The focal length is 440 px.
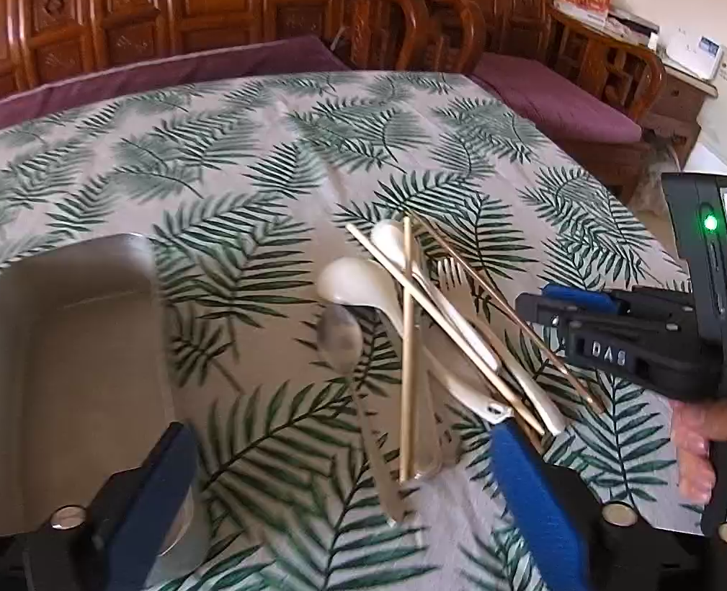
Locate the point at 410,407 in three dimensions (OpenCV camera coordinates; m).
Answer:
(0.028, 0.066, 0.254)

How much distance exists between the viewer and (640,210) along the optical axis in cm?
147.7

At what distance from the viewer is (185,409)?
24.2cm

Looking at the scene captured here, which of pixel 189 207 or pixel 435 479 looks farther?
pixel 189 207

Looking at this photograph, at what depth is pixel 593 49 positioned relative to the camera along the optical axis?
1.15 m

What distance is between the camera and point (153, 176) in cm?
40.3

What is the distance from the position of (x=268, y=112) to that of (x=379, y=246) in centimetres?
29.9

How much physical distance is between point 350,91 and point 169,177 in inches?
12.39

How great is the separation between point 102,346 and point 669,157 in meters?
1.88

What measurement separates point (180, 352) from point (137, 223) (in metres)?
0.15

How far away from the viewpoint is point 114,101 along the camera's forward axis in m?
0.53

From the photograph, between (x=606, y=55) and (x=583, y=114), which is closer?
(x=583, y=114)

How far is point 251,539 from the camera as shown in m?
0.20

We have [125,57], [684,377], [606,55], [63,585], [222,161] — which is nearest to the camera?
[63,585]

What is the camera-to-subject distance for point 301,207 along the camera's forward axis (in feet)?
1.27

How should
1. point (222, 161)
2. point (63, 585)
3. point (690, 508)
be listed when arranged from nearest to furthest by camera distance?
point (63, 585), point (690, 508), point (222, 161)

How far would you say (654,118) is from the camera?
3.992 feet

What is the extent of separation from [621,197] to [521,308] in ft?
3.94

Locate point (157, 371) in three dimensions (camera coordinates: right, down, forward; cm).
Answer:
(-12.9, 4.7, 25.4)

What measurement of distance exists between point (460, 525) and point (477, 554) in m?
0.02

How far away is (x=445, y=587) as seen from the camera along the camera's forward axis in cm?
18.9

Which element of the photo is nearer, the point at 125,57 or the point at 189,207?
the point at 189,207

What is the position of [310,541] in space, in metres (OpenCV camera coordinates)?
(-0.026, 0.126, 0.201)
